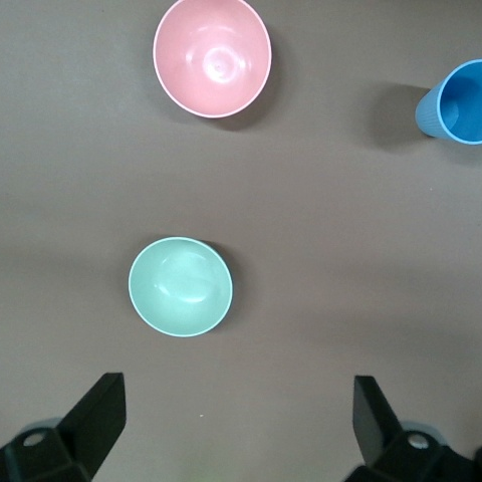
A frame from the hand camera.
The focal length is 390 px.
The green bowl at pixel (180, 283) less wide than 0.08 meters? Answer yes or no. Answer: No
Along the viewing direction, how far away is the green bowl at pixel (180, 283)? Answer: The camera is separated from the green bowl at pixel (180, 283) by 55.0 centimeters.
